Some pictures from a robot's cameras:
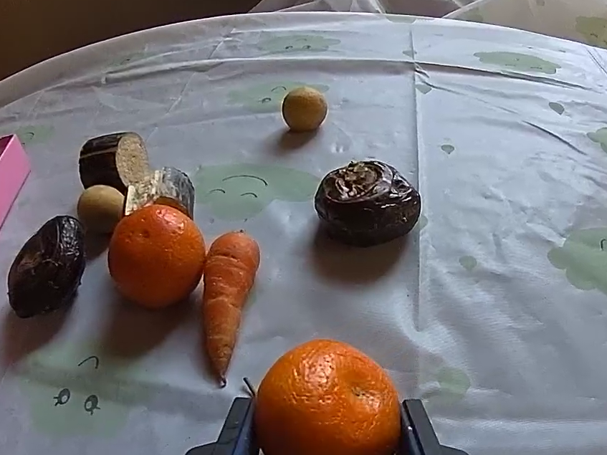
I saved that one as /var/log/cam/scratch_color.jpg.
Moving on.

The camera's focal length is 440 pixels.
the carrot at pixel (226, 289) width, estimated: 16 mm.
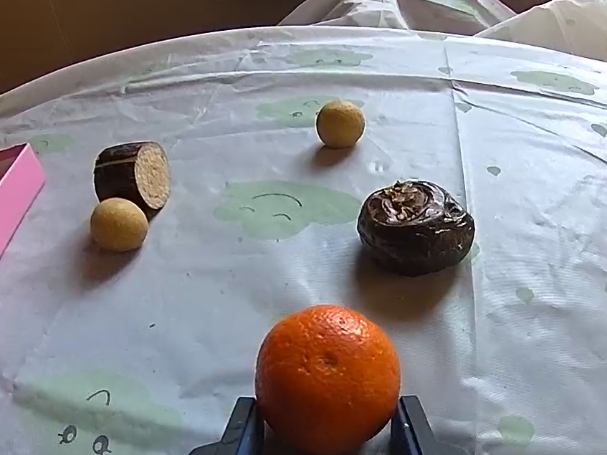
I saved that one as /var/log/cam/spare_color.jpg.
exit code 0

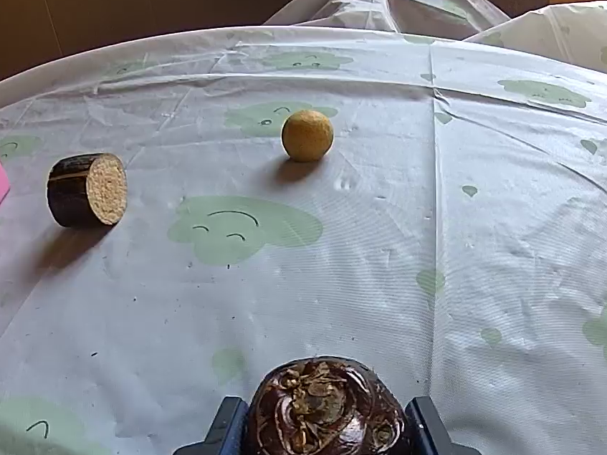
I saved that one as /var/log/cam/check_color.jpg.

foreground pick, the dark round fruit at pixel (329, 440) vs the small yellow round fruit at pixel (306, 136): The dark round fruit.
